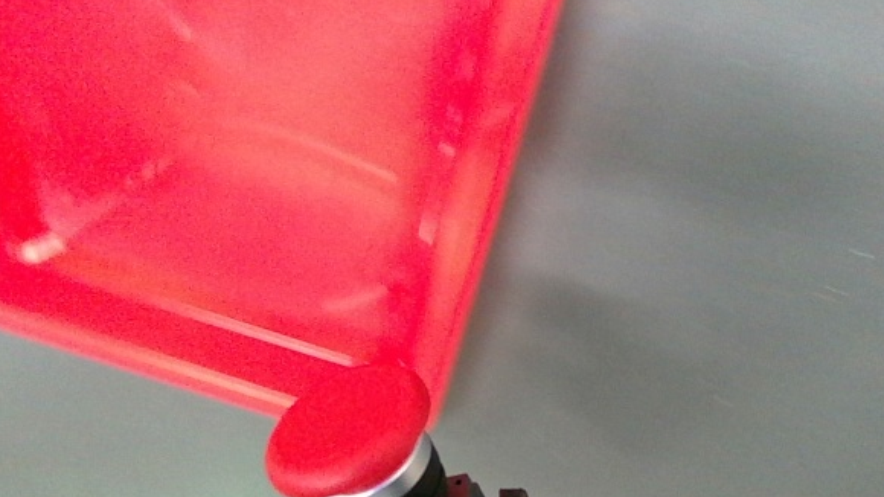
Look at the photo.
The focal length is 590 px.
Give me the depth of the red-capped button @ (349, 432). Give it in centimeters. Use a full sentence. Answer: The red-capped button @ (349, 432) lies at roughly 12.2 centimeters from the camera.
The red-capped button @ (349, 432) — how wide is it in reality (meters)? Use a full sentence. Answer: Side to side, the width of the red-capped button @ (349, 432) is about 0.037 meters.
